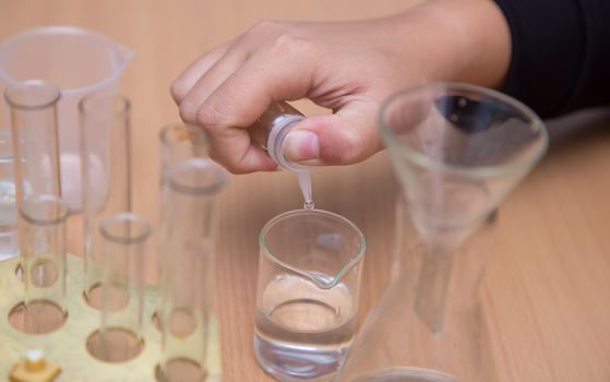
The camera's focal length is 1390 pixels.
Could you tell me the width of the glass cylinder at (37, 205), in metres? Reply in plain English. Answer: The width of the glass cylinder at (37, 205) is 0.019 m.
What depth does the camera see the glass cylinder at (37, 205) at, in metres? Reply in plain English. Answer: The glass cylinder at (37, 205) sits 0.577 m from the camera.
